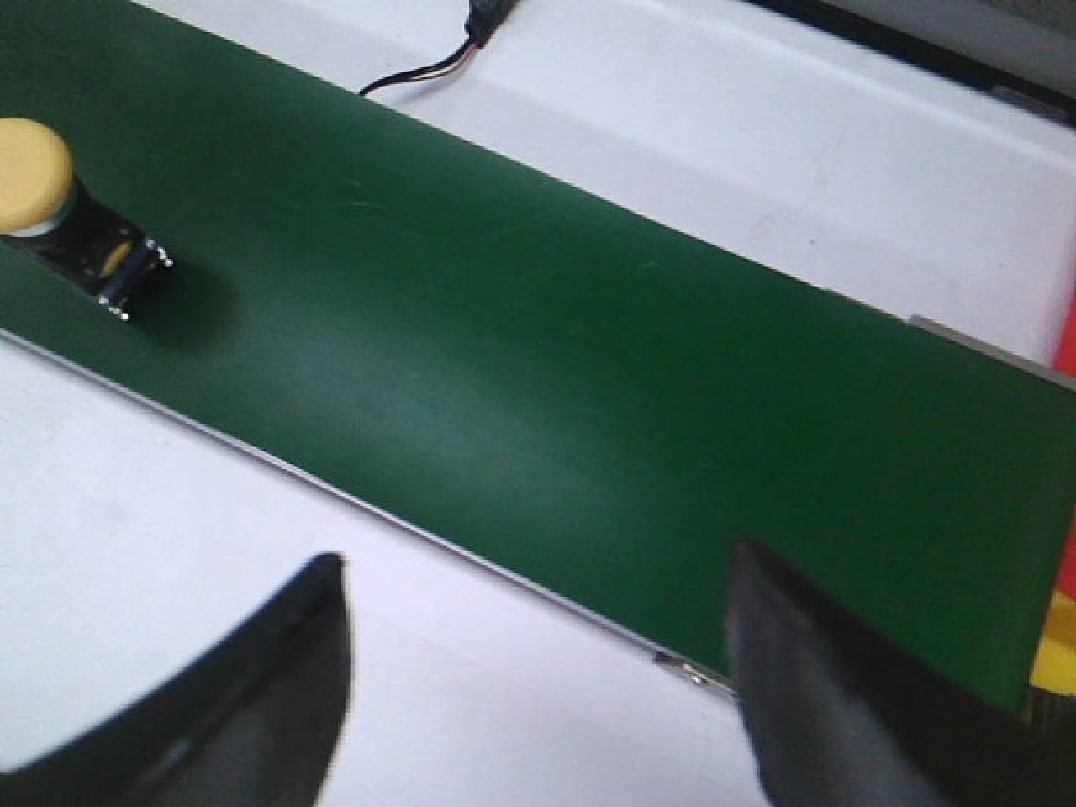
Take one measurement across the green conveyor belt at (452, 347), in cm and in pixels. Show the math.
Physical size ≈ 37.3 cm
Edges: (115, 208), (1047, 594)
Size in the image = sqrt((1047 - 115)^2 + (594 - 208)^2) = 1009 px
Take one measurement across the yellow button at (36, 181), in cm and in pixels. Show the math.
Physical size ≈ 3.0 cm
Edges: (36, 123), (36, 222)
Size in the image = 222 - 123 = 99 px
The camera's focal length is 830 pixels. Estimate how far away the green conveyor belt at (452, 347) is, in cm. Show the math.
Depth = focal length * physical size / size in the image = 830 * 37.3 / 1009 = 30.7 cm
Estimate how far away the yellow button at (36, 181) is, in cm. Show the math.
Depth = focal length * physical size / size in the image = 830 * 3.0 / 99 = 25.2 cm
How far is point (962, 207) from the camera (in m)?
0.406
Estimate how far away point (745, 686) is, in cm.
10.8
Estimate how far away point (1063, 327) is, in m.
0.387
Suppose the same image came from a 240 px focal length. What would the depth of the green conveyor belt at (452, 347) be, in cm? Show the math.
Depth = focal length * physical size / size in the image = 240 * 37.3 / 1009 = 8.9 cm
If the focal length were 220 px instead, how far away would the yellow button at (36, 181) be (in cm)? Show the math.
Depth = focal length * physical size / size in the image = 220 * 3.0 / 99 = 6.7 cm
